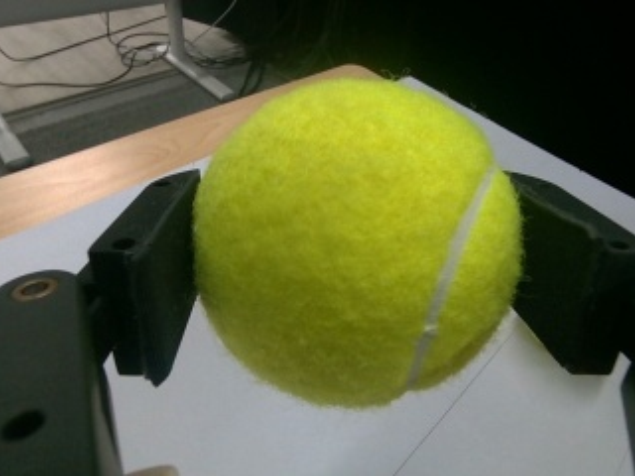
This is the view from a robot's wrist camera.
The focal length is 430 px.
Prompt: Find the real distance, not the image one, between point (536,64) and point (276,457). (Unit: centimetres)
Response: 116.8

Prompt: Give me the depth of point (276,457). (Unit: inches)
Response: 9.3

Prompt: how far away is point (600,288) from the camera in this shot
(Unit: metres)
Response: 0.078

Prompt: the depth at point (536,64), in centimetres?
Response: 108.2

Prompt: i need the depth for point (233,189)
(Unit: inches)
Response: 3.3

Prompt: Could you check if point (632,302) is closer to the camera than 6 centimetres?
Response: No

